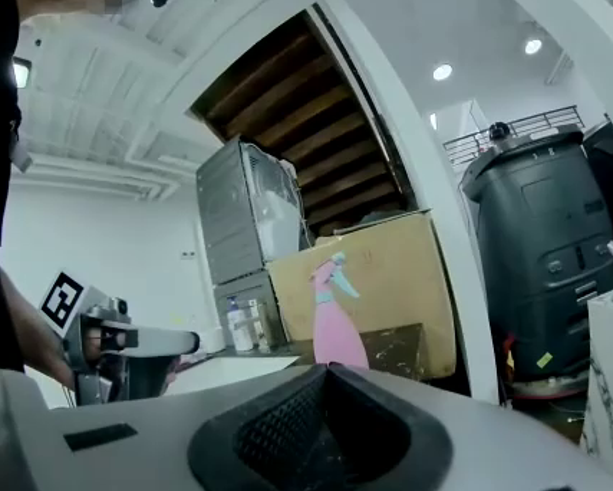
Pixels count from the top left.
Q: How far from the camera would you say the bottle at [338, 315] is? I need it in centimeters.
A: 33
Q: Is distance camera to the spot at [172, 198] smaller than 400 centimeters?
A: Yes
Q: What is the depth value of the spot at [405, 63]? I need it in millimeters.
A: 3820
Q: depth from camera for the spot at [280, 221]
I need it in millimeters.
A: 1256
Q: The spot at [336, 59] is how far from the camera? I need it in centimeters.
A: 136
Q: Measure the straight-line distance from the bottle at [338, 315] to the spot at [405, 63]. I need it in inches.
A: 232
